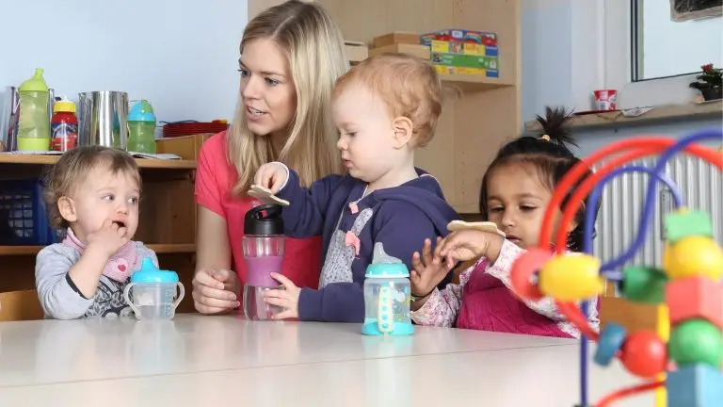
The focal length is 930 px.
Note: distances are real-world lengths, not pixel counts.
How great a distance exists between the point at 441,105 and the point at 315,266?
47cm

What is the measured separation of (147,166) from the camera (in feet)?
10.2

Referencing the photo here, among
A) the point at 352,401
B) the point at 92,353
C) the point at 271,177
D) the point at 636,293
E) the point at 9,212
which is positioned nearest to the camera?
the point at 636,293

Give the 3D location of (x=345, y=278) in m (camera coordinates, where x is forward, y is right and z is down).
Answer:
(1.59, -0.03, 0.13)

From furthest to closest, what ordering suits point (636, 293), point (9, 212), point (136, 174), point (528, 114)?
point (528, 114)
point (9, 212)
point (136, 174)
point (636, 293)

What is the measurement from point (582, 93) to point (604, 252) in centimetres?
70

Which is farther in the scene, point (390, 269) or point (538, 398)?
point (390, 269)

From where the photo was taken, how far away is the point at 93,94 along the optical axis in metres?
3.09

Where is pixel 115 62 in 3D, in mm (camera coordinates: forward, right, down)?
(3270, -865, -494)

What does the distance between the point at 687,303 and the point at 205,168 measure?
175 centimetres

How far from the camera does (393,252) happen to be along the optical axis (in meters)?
1.52

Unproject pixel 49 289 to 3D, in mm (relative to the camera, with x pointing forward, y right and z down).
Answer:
(1690, -567, 156)

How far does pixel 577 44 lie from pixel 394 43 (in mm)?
791

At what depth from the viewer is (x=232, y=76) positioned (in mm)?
3498

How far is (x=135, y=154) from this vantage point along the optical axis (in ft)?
10.0

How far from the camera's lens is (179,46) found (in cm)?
338

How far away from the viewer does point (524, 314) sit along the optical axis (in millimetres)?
1530

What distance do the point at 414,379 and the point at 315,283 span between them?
1152mm

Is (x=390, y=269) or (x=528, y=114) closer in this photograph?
(x=390, y=269)

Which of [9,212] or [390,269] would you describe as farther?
[9,212]

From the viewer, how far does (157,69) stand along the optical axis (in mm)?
3350

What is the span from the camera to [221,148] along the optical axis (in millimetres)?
2029

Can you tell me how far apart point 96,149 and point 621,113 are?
2255 millimetres
